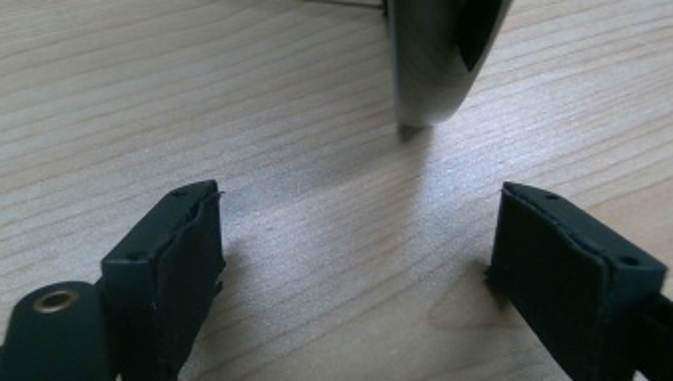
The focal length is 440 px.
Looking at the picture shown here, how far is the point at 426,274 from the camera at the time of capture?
10.7 cm

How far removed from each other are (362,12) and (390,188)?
0.229 ft

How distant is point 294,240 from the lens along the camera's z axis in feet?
0.36

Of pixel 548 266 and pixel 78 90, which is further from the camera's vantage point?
pixel 78 90

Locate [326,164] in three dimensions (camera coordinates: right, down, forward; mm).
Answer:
(-3, -7, 121)

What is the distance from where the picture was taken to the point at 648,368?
6.6cm

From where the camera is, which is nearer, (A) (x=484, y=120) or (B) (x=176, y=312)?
(B) (x=176, y=312)

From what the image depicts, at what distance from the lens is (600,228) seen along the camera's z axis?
0.08 metres

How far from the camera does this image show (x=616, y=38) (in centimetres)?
14.9

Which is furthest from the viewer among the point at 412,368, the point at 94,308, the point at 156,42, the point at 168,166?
the point at 156,42

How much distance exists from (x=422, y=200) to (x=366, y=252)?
0.02 m

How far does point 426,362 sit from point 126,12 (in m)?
0.15

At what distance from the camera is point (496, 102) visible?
0.13 meters

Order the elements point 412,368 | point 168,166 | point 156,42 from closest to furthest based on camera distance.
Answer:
1. point 412,368
2. point 168,166
3. point 156,42

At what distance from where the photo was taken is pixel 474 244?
11.1 cm

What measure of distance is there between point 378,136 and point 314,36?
0.04 m

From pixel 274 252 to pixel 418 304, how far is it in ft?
0.12

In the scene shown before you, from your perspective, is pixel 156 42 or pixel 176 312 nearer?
pixel 176 312

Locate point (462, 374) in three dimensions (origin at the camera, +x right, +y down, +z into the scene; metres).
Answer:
(0.027, 0.040, 0.096)

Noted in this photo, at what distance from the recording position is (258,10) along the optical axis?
5.89 inches

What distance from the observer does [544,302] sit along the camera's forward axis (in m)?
0.08

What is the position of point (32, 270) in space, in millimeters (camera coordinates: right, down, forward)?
(-75, 20, 102)

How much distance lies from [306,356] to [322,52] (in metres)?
0.09
